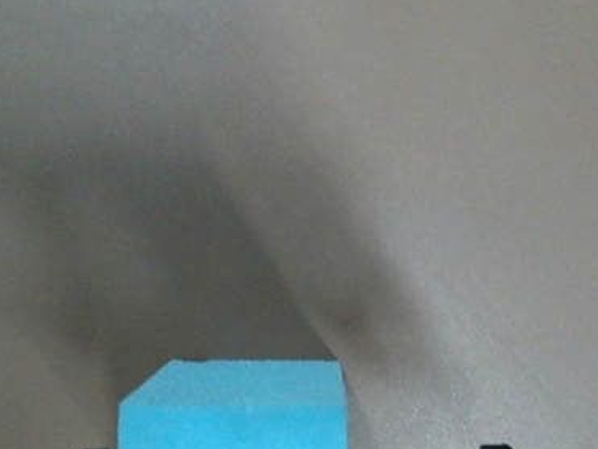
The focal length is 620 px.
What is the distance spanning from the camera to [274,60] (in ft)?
0.710

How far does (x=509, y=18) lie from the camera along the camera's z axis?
0.216m

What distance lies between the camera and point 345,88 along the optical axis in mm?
216

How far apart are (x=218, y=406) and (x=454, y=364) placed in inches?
3.70

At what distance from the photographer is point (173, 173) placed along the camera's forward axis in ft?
0.707

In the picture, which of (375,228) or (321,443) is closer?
(321,443)

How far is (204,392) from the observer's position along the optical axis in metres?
0.170

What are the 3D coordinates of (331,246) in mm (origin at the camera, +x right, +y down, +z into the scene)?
(11, 7, 214)

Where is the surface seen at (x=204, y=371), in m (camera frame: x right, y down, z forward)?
(-0.030, 0.046, 0.198)

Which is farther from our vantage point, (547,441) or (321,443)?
(547,441)

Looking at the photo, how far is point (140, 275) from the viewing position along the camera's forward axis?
0.214 m

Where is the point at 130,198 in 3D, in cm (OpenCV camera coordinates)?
(-5.7, -0.9, 21.5)

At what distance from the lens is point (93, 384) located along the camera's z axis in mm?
213

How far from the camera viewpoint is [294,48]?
217mm

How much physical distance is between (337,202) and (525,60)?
84mm

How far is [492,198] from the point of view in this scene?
21.4 cm

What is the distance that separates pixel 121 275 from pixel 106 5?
0.304 feet

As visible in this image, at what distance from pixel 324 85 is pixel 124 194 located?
0.078m

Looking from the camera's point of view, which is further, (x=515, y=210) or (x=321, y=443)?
(x=515, y=210)

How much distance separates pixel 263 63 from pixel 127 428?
0.126 metres

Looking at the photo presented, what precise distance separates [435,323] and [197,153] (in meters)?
0.101
